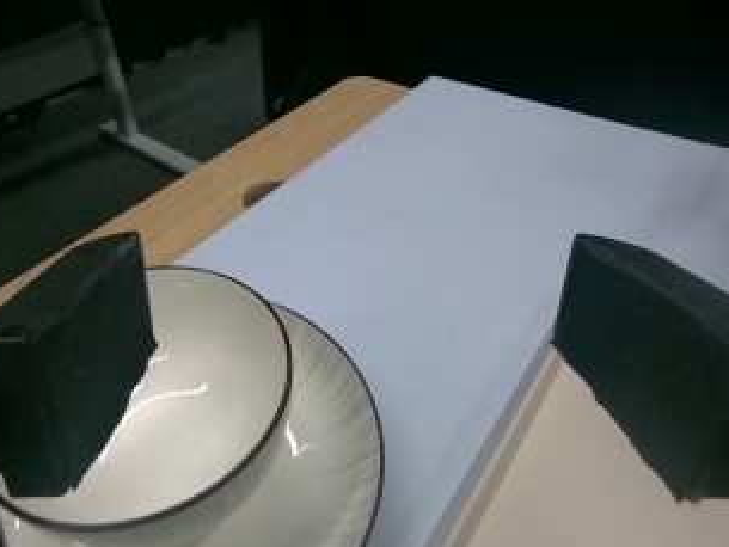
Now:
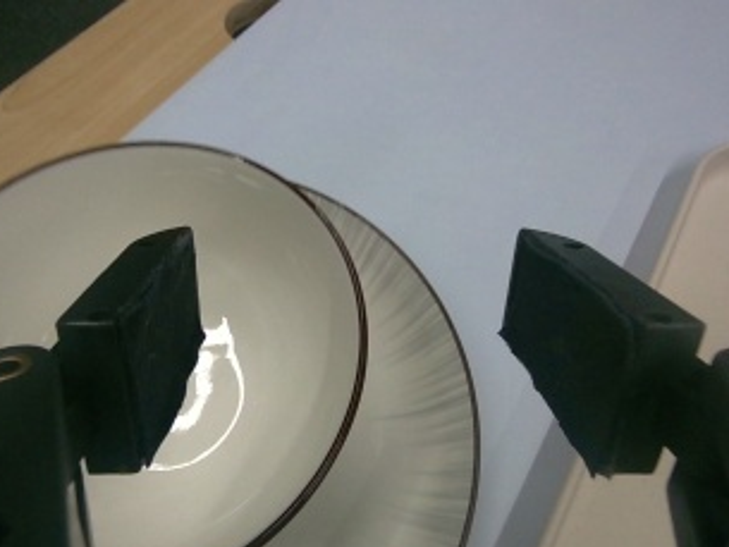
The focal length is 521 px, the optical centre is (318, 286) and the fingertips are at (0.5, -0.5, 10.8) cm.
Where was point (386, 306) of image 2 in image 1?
[330, 390]
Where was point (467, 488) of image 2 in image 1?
[370, 511]
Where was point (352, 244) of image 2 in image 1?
[309, 345]
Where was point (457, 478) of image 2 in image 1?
[366, 505]
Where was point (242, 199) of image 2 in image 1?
[217, 297]
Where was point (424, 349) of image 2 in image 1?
[354, 419]
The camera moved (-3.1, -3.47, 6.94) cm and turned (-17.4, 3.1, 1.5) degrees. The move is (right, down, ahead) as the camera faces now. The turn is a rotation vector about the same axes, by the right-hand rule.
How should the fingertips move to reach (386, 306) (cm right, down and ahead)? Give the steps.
Same point in image 1: (330, 390)
Lens distortion: small
Without the rotation = (330, 390) rotated by (17.4, -3.1, -1.5) degrees = (302, 230)
Disparity in x = 302 − 386 = -84 px
Pixels from centre = 302 − 318 = -16 px
Depth = (focal length × move right − pixels from centre × move ahead) ÷ disparity = (521 × (-3.1) − (-16) × 6.94) ÷ (-84) = (-1615.1 − (-111.04)) ÷ (-84) = -1504.06 ÷ (-84) = 17.9 cm
Right of the camera = (x − centre x) × depth ÷ focal length = (386 − 318) × 17.9 ÷ 521 = 2.3 cm
Down from the camera = (y − centre y) × depth ÷ focal length = (306 − 286) × 17.9 ÷ 521 = 0.7 cm
Offset = (right, down, depth) − fingertips = (2.3, 0.7, 17.9) − (0.5, -0.5, 10.8) = (1.8, 1.2, 7.1) cm
Is that point where the fingertips would close? no
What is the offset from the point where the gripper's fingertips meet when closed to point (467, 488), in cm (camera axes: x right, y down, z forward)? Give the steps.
Same point in image 1: (370, 511)
Lens distortion: small
Without the rotation = (370, 511) rotated by (17.4, -3.1, -1.5) degrees = (342, 339)
Disparity in y = 339 − 488 = -149 px
Pixels from centre = 339 − 286 = 53 px
Depth = (focal length × move down − pixels from centre × move ahead) ÷ disparity = (521 × (-3.47) − 53 × 6.94) ÷ (-149) = (-1807.87 − 367.82) ÷ (-149) = -2175.69 ÷ (-149) = 14.6 cm
Right of the camera = (x − centre x) × depth ÷ focal length = (467 − 318) × 14.6 ÷ 521 = 4.2 cm
Down from the camera = (y − centre y) × depth ÷ focal length = (488 − 286) × 14.6 ÷ 521 = 5.7 cm
Offset = (right, down, depth) − fingertips = (4.2, 5.7, 14.6) − (0.5, -0.5, 10.8) = (3.7, 6.2, 3.8) cm
Is that point where the fingertips would close? no
